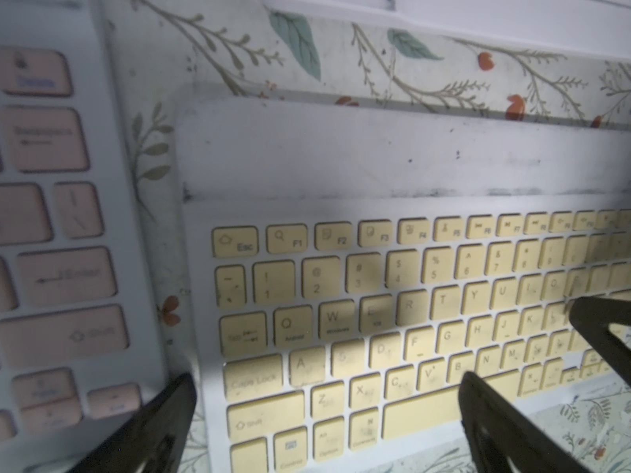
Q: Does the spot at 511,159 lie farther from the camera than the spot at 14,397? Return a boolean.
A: True
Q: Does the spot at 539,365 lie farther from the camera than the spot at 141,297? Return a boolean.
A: True
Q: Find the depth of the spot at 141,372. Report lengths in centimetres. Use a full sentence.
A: The distance between the lens and the spot at 141,372 is 9.1 cm.
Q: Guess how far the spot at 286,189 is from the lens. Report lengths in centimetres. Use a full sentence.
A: Seen from the camera, the spot at 286,189 lies at a depth of 8.8 cm.
